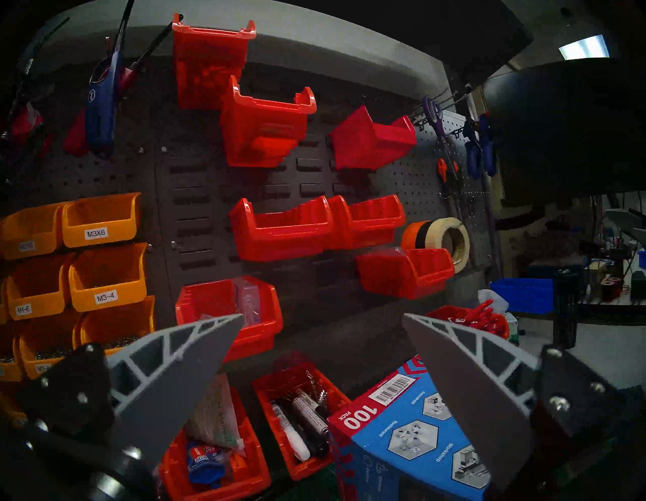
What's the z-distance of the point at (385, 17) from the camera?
It's about 0.517 m away.
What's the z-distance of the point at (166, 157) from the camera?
It's about 0.355 m away.
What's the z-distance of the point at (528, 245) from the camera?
It's about 1.074 m away.
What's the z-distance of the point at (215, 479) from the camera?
It's about 0.229 m away.
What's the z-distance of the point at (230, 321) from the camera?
It's about 0.097 m away.
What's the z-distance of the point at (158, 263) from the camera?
It's about 0.345 m away.
